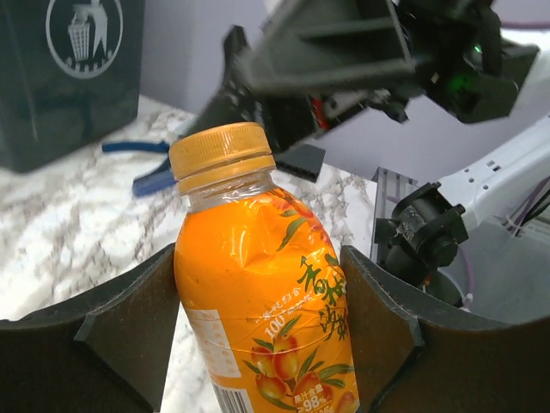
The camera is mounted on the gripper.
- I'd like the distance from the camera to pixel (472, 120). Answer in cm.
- Pixel (472, 120) sits about 27.3cm away.
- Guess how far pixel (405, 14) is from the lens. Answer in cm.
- About 23.4cm from the camera.
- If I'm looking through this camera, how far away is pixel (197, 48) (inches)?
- The camera is 27.5in from pixel (197, 48).
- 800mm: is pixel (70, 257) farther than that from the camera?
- no
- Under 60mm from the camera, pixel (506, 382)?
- yes
